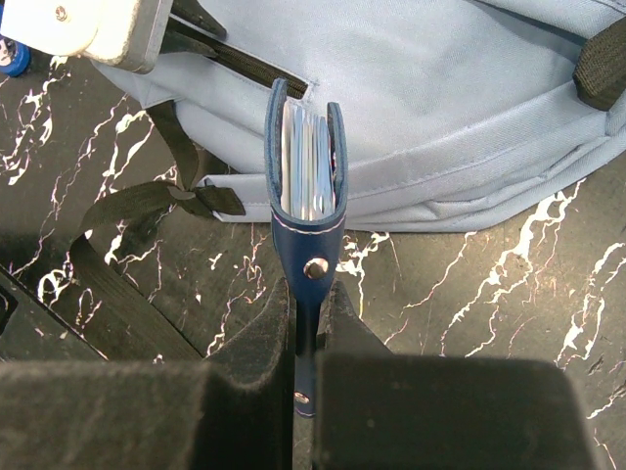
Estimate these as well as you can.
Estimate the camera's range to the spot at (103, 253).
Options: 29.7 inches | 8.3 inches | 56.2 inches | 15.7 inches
15.7 inches

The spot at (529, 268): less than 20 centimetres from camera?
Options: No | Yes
No

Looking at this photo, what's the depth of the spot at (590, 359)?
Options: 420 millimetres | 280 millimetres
280 millimetres

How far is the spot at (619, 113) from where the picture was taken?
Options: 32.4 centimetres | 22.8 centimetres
22.8 centimetres

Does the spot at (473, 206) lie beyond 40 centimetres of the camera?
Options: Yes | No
No

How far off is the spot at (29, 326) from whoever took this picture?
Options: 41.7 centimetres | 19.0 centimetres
41.7 centimetres

